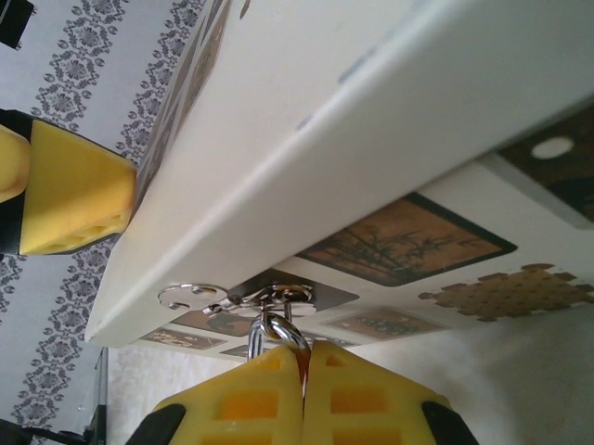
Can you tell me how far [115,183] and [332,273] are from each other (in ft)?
0.339

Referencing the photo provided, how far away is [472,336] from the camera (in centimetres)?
10.1

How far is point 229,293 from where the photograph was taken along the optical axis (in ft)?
0.283

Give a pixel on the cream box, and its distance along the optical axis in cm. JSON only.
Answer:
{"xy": [371, 121], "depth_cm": 3.8}

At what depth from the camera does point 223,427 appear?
58 millimetres

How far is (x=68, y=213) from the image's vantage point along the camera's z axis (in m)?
0.144

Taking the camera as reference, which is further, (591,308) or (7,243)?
(7,243)

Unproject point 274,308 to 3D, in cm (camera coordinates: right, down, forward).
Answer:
(-0.6, 2.1, 9.3)

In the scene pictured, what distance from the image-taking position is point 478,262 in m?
0.065

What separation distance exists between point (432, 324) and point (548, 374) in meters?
0.028

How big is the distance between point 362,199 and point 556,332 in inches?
2.68

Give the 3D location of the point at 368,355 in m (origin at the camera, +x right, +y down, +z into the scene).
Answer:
(0.025, 0.046, 0.129)

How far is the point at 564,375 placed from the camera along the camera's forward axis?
8.0cm

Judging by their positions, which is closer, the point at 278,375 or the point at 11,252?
the point at 278,375

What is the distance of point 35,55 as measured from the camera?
582 millimetres

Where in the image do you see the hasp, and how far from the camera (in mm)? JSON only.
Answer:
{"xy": [264, 297], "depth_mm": 88}

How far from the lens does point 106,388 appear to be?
1.745 ft

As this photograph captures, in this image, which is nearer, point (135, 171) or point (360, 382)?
point (360, 382)
